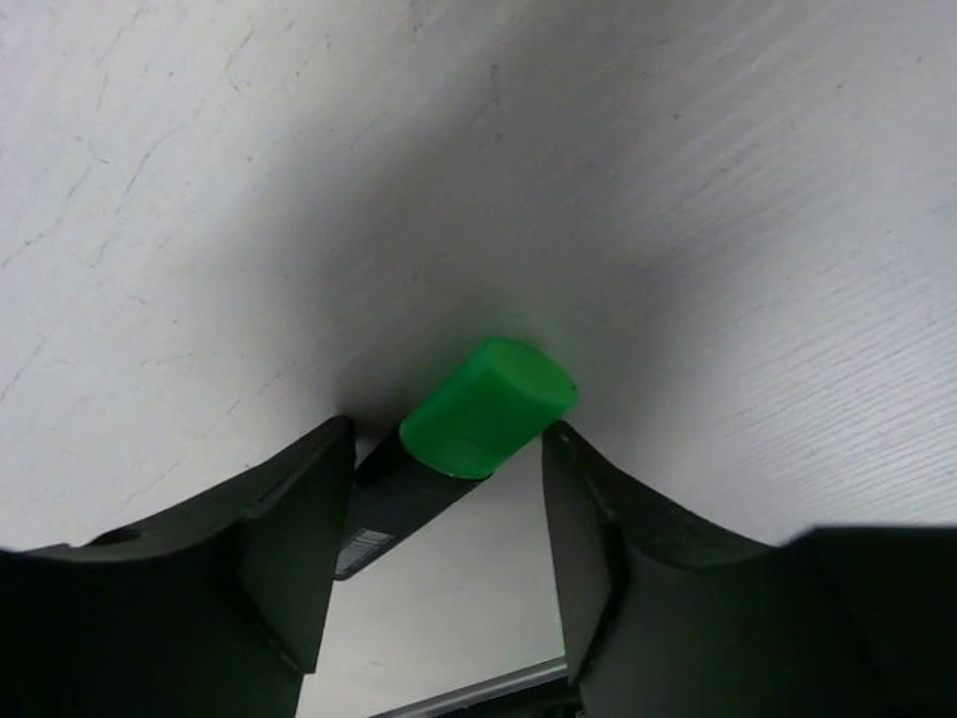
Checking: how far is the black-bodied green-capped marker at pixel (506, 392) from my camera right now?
about 11.9 cm
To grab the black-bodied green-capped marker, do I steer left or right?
right
